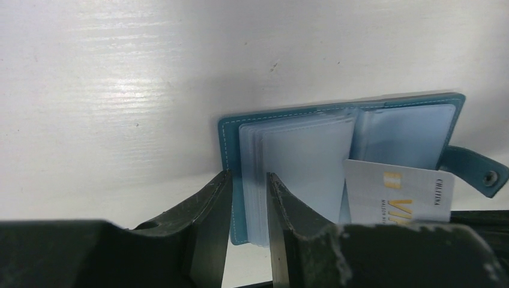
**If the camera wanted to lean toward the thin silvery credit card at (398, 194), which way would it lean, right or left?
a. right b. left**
a. right

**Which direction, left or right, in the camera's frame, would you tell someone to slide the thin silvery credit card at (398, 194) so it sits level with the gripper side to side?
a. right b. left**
b. left

